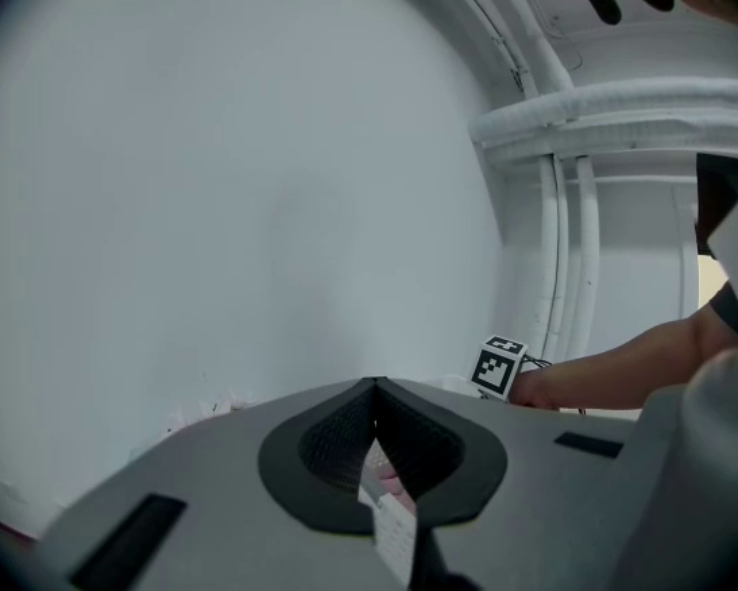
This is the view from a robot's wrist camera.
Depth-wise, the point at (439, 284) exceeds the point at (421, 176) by 9.6 centimeters.
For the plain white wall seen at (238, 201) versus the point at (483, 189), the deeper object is the point at (483, 189).
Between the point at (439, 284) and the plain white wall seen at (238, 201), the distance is 54.1 centimeters.
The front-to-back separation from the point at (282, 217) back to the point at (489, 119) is 25.5 centimeters.
